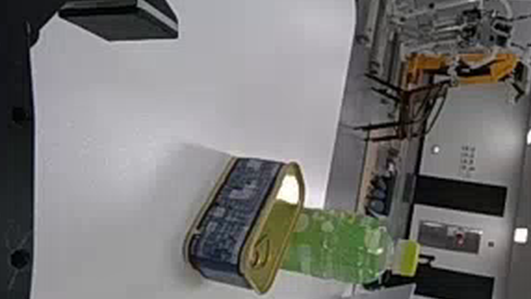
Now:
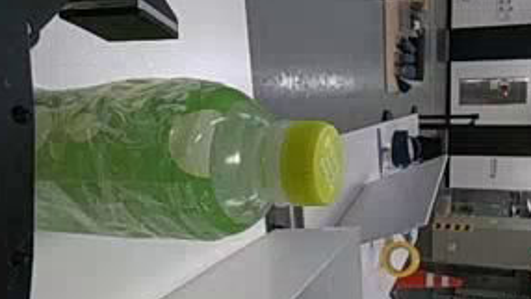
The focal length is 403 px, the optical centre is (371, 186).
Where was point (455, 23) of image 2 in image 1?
[423, 171]
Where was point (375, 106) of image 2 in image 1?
hidden
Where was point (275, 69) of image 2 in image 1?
hidden
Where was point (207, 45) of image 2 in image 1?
[312, 183]
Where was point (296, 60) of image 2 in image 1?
hidden
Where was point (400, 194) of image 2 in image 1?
out of view
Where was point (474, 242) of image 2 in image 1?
out of view
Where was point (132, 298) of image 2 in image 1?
out of view
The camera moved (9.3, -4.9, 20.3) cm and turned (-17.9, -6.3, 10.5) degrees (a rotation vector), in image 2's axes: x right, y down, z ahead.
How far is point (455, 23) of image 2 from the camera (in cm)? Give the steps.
Same point in image 1: (423, 171)
Lens distortion: small
With the camera's turn undone = (423, 171) rotated by (17.9, 6.3, -10.5) degrees = (458, 23)
Shift in x = 458 - 455 = 3 px, too small to triangulate
Depth ≈ 1018.6 cm
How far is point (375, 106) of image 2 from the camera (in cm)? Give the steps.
Same point in image 1: hidden, so can't triangulate
Depth ≈ 427.1 cm
